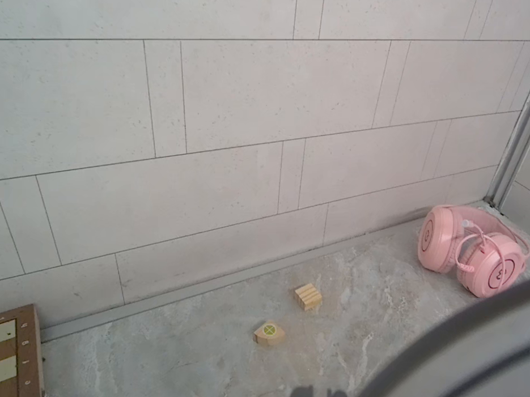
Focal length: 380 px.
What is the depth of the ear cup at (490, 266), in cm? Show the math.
Real size ~ 9.7 cm
Edges: (471, 292), (511, 239)
Apparent size = sqrt((511 - 471)**2 + (292 - 239)**2) = 66 px
Depth = focal length * real size / apparent size = 380 * 9.7 / 66 = 55.8 cm
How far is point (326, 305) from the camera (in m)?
0.565
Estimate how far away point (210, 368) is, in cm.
46.6
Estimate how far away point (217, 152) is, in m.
0.505
